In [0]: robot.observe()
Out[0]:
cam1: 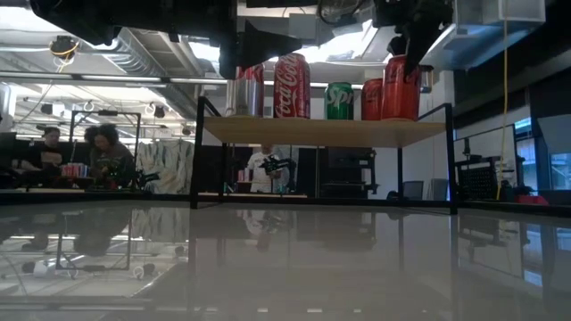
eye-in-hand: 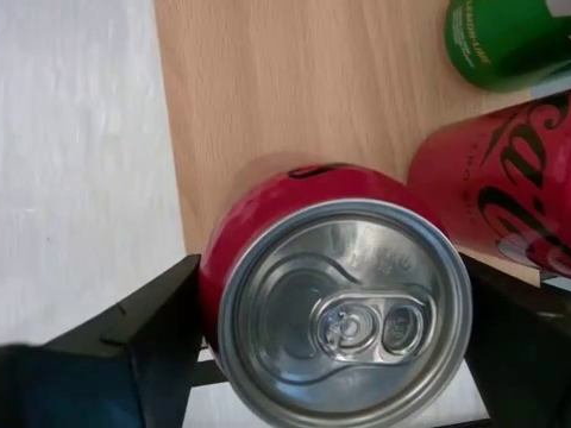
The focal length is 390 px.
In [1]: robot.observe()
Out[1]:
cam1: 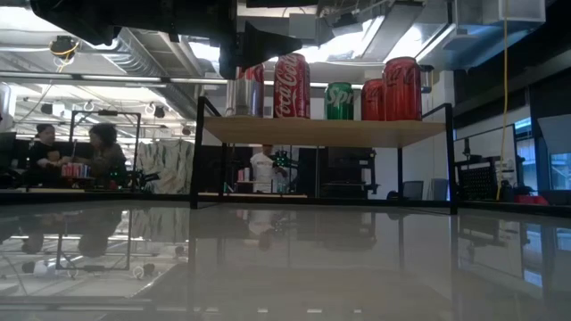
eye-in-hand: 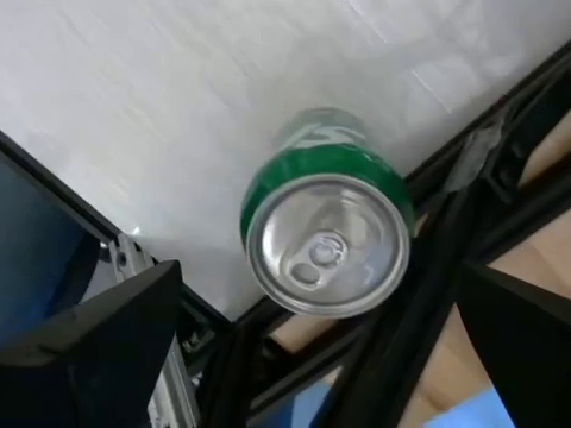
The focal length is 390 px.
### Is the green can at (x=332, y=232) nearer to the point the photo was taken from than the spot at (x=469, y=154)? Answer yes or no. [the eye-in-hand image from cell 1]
Yes

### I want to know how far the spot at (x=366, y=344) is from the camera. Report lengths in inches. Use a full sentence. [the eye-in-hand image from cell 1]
The distance from the camera to the spot at (x=366, y=344) comes out to 6.0 inches.

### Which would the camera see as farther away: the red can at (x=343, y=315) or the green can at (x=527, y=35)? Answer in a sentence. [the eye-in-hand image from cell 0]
Between the red can at (x=343, y=315) and the green can at (x=527, y=35), the object deeper in the scene is the green can.

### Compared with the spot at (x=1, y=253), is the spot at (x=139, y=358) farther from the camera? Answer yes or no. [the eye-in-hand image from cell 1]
No

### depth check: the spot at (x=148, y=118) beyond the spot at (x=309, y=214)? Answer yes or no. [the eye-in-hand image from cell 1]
Yes

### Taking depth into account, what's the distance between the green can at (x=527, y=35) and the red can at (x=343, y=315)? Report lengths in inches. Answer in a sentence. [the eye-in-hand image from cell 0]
The estimated distance from the red can at (x=343, y=315) to the green can at (x=527, y=35) is 5.6 inches.

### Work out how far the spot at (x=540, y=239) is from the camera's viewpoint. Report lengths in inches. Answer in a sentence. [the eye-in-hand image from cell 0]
The distance from the camera to the spot at (x=540, y=239) is 4.7 inches.

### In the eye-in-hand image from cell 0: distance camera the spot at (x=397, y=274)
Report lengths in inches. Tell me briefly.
The depth at the spot at (x=397, y=274) is 3.1 inches.

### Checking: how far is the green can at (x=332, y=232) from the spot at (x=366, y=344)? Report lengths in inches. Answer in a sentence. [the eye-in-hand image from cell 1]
The direct distance between the green can at (x=332, y=232) and the spot at (x=366, y=344) works out to 2.2 inches.

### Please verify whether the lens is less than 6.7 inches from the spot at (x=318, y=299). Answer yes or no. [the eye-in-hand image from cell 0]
Yes

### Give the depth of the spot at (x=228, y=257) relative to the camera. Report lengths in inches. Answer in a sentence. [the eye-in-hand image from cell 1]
The picture puts the spot at (x=228, y=257) at a depth of 11.1 inches.

